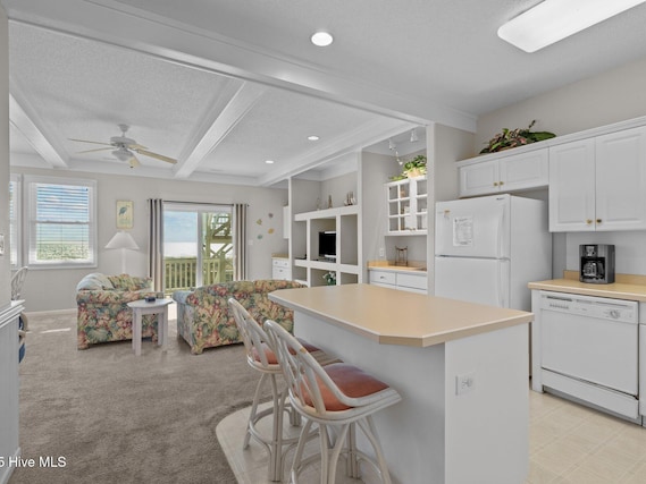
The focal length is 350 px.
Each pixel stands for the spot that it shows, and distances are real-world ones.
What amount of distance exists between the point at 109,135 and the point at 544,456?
18.6ft

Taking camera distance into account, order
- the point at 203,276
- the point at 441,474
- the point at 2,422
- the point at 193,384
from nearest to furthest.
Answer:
1. the point at 441,474
2. the point at 2,422
3. the point at 193,384
4. the point at 203,276

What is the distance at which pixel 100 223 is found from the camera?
253 inches

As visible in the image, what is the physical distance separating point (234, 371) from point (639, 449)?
3023 millimetres

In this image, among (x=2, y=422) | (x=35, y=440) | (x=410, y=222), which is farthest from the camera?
(x=410, y=222)

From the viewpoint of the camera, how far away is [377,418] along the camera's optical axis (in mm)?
1803

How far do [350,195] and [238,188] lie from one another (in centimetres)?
288

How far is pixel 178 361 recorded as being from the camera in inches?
144

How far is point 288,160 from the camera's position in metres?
6.24

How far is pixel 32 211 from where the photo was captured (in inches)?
232

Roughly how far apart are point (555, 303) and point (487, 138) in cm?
206

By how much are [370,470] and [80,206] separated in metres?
6.65

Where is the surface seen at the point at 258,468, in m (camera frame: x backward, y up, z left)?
(-1.91, -1.24, 0.35)

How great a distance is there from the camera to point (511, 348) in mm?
1585

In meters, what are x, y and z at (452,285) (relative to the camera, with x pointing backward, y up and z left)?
(-3.46, -0.43, -1.29)

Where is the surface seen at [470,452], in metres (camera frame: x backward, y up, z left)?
(-1.46, -0.88, -0.62)

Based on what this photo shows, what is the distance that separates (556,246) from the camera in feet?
10.9

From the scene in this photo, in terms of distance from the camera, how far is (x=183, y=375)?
10.6 feet

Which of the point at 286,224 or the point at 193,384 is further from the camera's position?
the point at 286,224

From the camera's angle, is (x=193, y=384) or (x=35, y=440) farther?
(x=193, y=384)

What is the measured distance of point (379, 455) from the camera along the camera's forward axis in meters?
1.44

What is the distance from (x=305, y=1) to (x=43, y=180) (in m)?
6.00

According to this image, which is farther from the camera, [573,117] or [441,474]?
[573,117]
